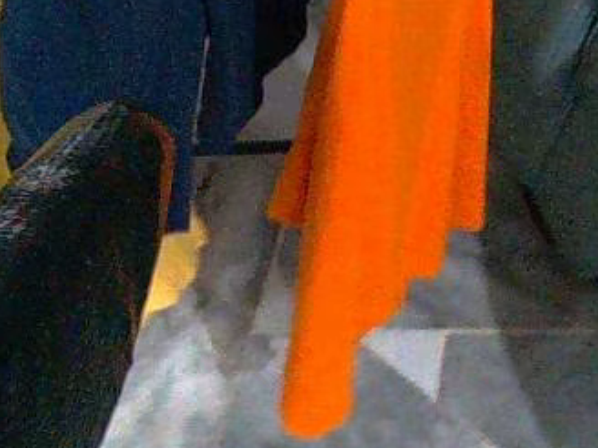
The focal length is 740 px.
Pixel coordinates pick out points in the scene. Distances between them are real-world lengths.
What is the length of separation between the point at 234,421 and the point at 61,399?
0.838m

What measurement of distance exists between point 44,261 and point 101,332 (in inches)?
0.52

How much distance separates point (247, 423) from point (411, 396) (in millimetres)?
200

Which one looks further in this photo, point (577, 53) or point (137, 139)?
point (577, 53)

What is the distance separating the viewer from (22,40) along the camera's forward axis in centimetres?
37.8

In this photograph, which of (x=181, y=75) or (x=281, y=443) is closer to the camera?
(x=181, y=75)

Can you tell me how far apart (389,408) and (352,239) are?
428 mm

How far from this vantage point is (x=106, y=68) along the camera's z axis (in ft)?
1.363

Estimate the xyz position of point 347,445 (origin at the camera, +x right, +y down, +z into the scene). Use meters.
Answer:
(0.056, 0.249, 0.876)

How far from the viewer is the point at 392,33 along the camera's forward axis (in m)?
0.473

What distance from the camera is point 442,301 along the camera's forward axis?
1015 mm

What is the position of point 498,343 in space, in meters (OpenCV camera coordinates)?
(0.262, 0.155, 0.982)

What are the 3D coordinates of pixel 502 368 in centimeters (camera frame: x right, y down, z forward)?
(26.0, 18.3, 95.8)

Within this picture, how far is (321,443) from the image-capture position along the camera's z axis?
87.7cm

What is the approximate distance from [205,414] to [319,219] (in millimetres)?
441

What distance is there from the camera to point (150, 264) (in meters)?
0.094

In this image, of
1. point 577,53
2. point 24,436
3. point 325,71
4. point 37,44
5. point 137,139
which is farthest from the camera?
point 577,53

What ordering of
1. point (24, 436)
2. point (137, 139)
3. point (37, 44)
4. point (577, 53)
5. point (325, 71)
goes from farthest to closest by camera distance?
point (577, 53) → point (325, 71) → point (37, 44) → point (137, 139) → point (24, 436)

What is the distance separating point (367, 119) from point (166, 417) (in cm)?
51.7

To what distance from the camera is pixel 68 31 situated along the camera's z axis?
0.392m

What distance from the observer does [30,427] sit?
68 millimetres

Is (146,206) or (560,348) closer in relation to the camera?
(146,206)

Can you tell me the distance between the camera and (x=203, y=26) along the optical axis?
47.4 cm
